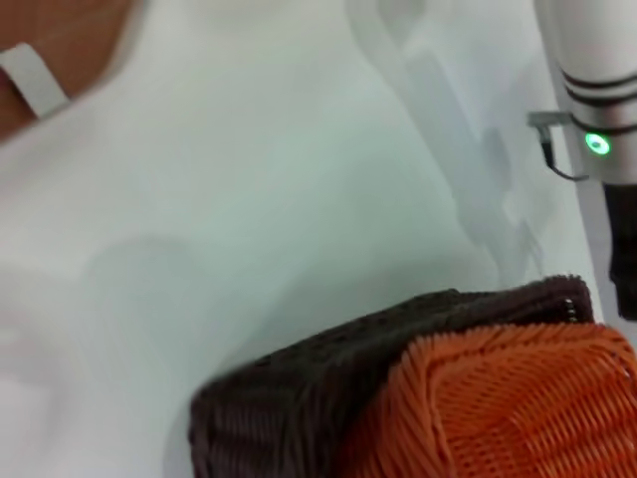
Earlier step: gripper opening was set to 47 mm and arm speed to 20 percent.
<question>The spot at pixel (106, 300) or the white table at (249, 178): which one is nearer the camera?</question>
<answer>the spot at pixel (106, 300)</answer>
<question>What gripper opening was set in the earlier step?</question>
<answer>47 mm</answer>
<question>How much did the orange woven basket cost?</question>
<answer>The photo can't tell us what the basket cost.</answer>
<question>distance between the spot at pixel (184, 130) and the white table at (249, 178) in centimeters?</question>
<answer>4.7cm</answer>
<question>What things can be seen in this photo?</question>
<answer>An orange woven basket, a dark brown woven basket, a white surface, part of a white and black device with a green light, and a reddish-brown area in the corner.</answer>
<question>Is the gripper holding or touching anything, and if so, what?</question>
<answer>No gripper fingers can be clearly seen holding anything.</answer>
<question>Give me the depth of the spot at pixel (232, 50). Measure in centimeters.</question>
<answer>32.1cm</answer>
